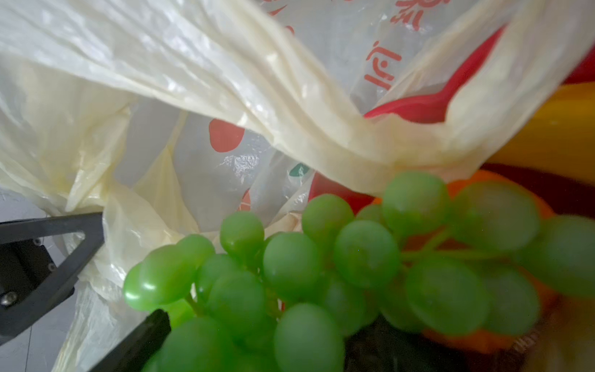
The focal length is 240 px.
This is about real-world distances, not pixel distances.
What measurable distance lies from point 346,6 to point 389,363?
0.724ft

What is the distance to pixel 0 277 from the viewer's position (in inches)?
5.01

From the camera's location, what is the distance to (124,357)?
66 mm

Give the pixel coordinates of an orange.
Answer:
(494, 176)

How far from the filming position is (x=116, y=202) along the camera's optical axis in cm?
14.3

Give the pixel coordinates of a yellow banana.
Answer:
(583,133)

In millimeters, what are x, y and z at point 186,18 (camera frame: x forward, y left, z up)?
(50, 24, 34)

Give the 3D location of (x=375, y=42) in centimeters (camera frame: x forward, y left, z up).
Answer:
(17.9, -5.5, 9.7)

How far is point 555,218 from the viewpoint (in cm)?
7.6

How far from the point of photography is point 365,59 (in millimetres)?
183

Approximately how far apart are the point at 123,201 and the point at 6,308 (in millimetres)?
84

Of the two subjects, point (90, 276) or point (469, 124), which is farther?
point (90, 276)

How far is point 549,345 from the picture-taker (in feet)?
0.28

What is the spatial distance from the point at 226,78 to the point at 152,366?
81mm

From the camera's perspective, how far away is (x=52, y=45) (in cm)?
5.4

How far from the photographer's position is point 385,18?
0.18 meters

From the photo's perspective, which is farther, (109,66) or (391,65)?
(391,65)

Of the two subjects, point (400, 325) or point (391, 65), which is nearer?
point (400, 325)

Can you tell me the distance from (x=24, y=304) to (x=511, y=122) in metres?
0.24
